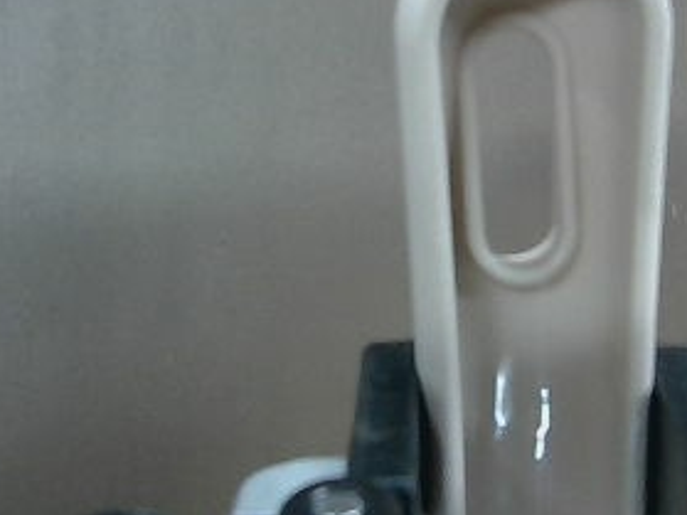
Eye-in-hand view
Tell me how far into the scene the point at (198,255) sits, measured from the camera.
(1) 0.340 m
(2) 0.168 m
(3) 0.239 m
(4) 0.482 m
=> (3)
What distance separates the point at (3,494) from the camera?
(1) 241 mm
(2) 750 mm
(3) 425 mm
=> (1)
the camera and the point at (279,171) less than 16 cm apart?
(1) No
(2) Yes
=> (1)
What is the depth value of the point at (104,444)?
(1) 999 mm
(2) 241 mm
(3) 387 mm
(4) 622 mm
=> (2)
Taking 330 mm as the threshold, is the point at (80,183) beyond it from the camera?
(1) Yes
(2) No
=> (2)
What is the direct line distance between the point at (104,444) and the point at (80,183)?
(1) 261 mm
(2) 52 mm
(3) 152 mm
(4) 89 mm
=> (2)
